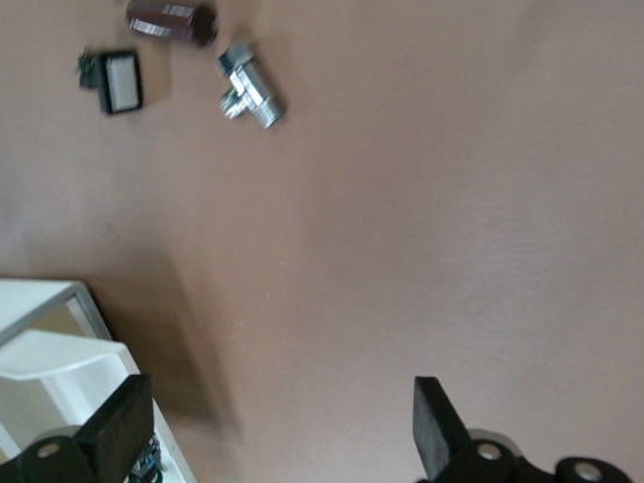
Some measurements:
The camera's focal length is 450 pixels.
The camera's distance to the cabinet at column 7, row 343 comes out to 0.467 m.
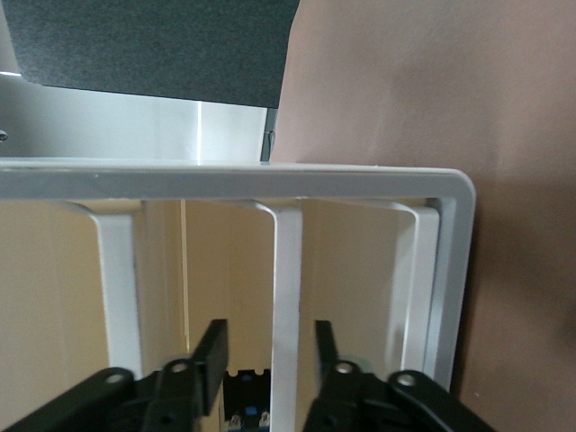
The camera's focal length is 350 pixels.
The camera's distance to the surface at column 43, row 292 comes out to 0.204 m.
